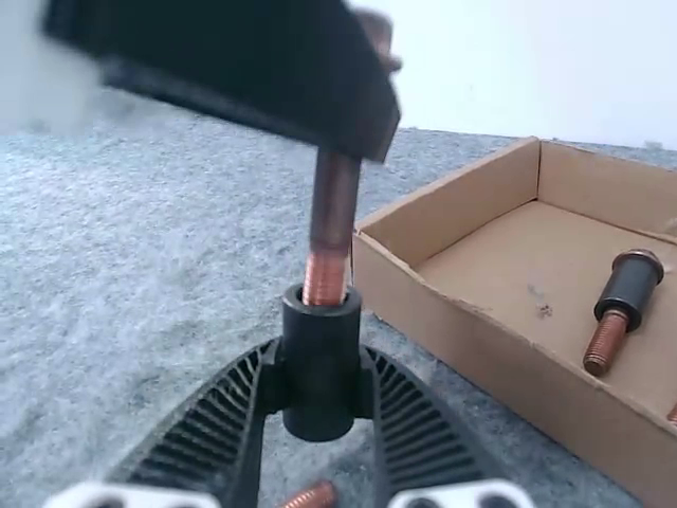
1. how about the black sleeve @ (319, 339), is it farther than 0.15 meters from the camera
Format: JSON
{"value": false}
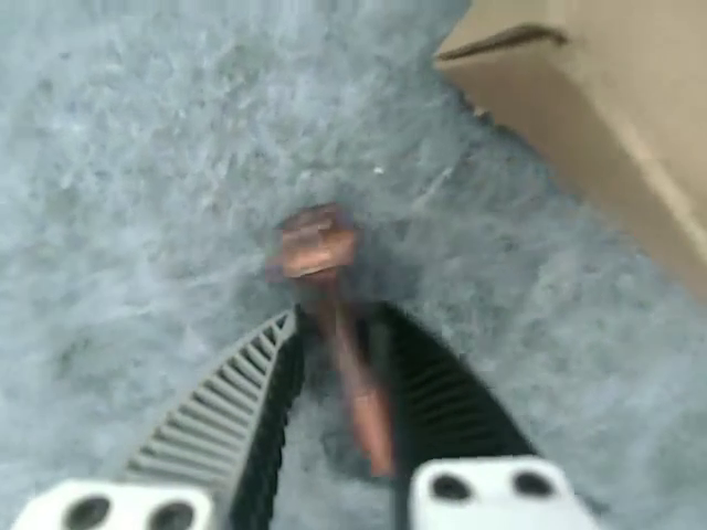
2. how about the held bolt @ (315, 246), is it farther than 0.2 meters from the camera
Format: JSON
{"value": false}
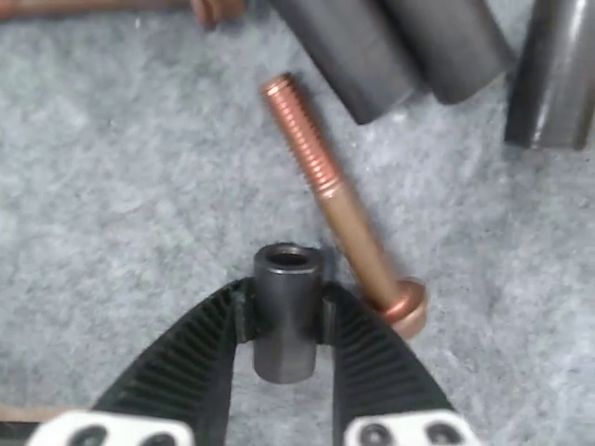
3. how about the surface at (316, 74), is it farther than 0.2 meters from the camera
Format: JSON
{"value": false}
